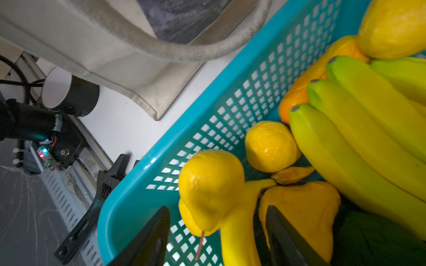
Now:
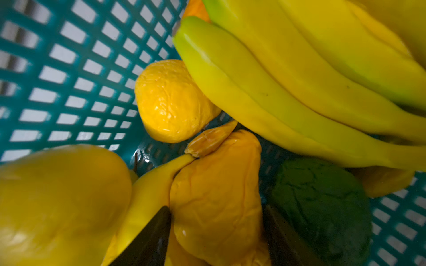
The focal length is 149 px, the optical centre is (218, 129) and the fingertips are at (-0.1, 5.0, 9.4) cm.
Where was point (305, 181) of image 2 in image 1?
[373, 228]
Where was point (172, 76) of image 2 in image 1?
[278, 135]
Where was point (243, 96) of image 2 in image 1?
[325, 151]
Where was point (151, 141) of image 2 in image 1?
[247, 166]
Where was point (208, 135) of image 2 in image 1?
[293, 171]
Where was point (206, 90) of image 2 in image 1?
[300, 145]
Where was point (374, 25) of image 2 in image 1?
out of view
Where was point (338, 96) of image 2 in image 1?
[406, 173]
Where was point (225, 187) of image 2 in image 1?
[304, 213]
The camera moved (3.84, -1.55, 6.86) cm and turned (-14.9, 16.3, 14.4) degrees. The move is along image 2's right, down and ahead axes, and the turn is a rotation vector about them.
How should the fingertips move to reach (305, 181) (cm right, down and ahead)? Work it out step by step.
In image 1: (373, 228)
Lens distortion: small, but non-square pixels can throw off triangulation
Depth ≈ 9.2 cm
Right of the camera ≈ 5.4 cm
Down from the camera ≈ 3.0 cm
Offset = (right, down, depth) - fingertips = (5.4, 3.0, 9.2) - (-0.1, 5.0, 9.4) = (5.5, -2.0, -0.2) cm
Between the fingers? no
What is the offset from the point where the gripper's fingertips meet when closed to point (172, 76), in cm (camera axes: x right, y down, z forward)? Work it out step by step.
In image 1: (278, 135)
Lens distortion: small
With the camera's turn undone = (278, 135) rotated by (14.9, -16.3, -14.4) degrees = (229, 87)
Parallax in x = 229 - 172 = 57 px
Pixels from centre = 229 - 218 = 11 px
Depth = (focal length · move right - pixels from centre · move ahead) / parallax = (149 · 3.84 - 11 · 6.86) / 57 = (572.16 - 75.46) / 57 = 496.7 / 57 = 8.7 cm
Right of the camera ≈ -2.7 cm
Down from the camera ≈ -2.9 cm
Offset = (right, down, depth) - fingertips = (-2.7, -2.9, 8.7) - (-0.1, 5.0, 9.4) = (-2.6, -7.9, -0.7) cm
Between the fingers? no
